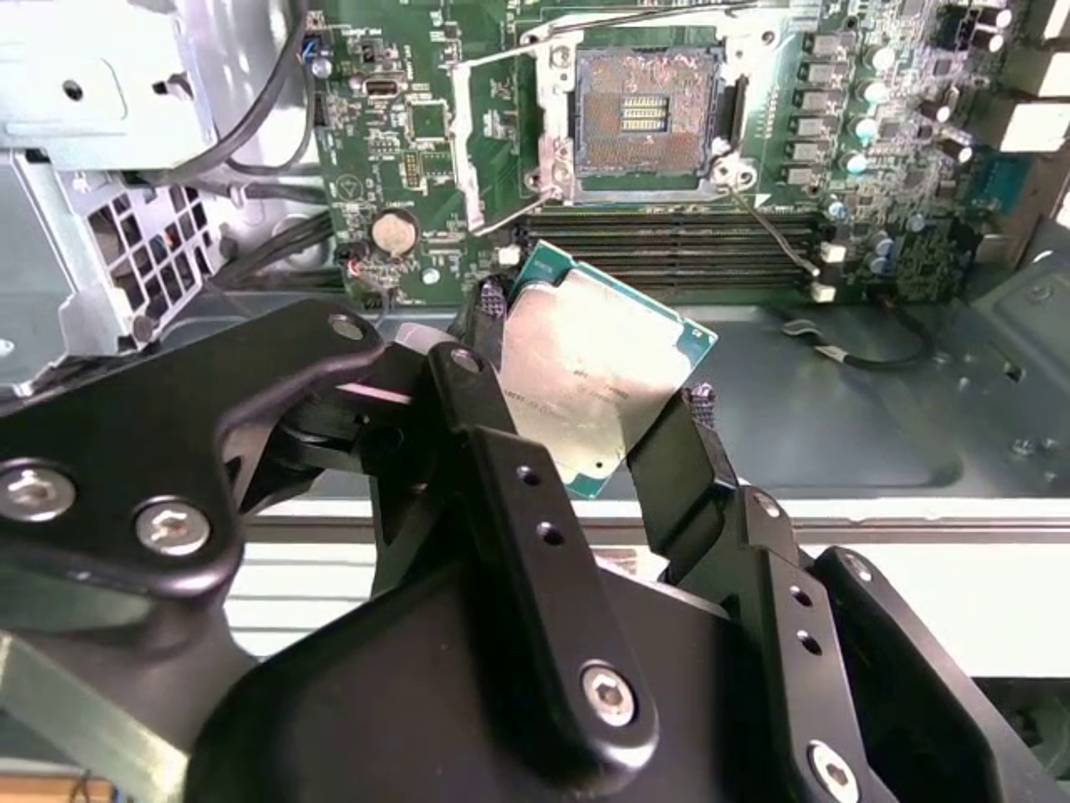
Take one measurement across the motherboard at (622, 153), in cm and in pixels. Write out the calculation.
Real span: about 30.4 cm
Edge pixels: (321, 153), (1044, 153)
Apparent span = 1044 - 321 = 723 px
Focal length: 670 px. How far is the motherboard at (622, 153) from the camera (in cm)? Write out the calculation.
Depth = focal length * real span / apparent span = 670 * 30.4 / 723 = 28.2 cm
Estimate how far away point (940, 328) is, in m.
0.30
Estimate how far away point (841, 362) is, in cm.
29.4
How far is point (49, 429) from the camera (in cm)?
6.6
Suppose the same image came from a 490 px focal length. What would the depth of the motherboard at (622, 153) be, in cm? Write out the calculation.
Depth = focal length * real span / apparent span = 490 * 30.4 / 723 = 20.6 cm
